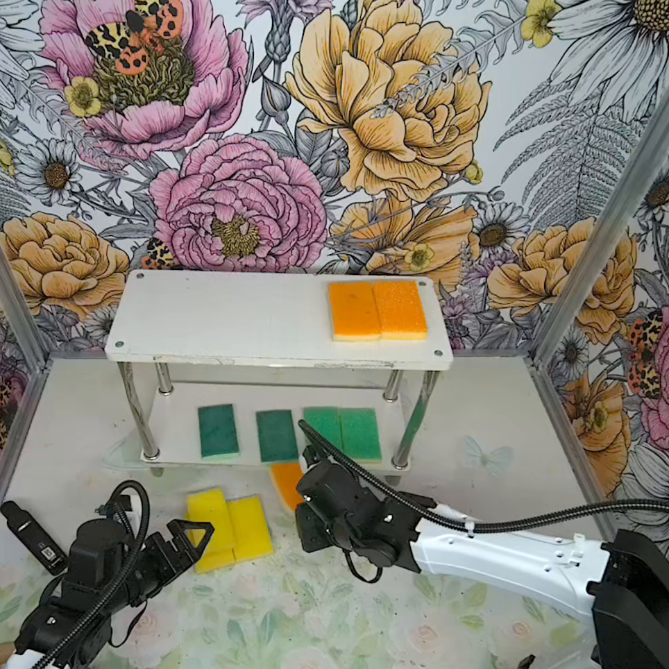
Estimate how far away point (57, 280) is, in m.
1.13
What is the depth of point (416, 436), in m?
0.90
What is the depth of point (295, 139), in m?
0.92
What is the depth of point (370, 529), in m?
0.60
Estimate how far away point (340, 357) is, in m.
0.76
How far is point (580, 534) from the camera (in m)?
0.48
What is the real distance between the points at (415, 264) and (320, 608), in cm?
71.0
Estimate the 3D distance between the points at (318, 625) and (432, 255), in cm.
75.1
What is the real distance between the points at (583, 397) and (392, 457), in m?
0.49
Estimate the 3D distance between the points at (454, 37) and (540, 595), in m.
0.80
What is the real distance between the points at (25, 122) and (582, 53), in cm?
90.4
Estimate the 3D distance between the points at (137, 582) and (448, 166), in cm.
86.8
